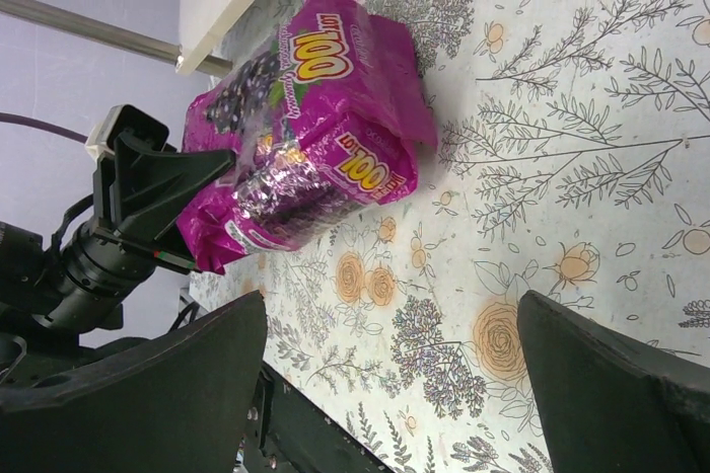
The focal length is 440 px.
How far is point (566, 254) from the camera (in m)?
0.197
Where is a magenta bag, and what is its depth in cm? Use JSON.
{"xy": [318, 113], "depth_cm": 21.2}
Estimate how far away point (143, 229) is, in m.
0.269
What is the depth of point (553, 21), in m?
0.209
